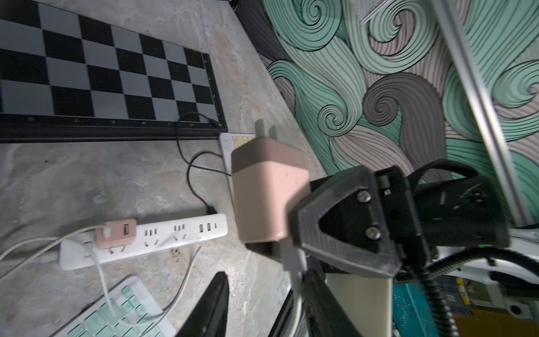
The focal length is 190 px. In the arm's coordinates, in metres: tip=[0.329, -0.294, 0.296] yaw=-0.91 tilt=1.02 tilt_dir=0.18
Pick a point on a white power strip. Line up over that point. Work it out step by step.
White power strip: pixel (163, 235)
Where the gripper would land: (158, 261)
Offset right in the image ≈ -0.004 m
Offset up in the image ≈ 0.036 m
Image right, in the arm's axes = (cos(yaw), sin(yaw)) = (cos(-0.91), sin(-0.91)) = (0.614, -0.790)
Image up, in the arm's axes = (-sin(yaw), cos(yaw)) = (0.790, 0.614)
Move = offset right × image right + offset up × image up = -0.004 × (0.614, -0.790) + 0.036 × (0.790, 0.614) = (0.026, 0.025) m
Target = tip + move = (0.329, -0.294) + (0.026, 0.025) = (0.355, -0.269) m
Length of the move = √(0.026² + 0.025²) = 0.036 m
Lined up already (within 0.02 m)? 0.036 ≥ 0.02, so no
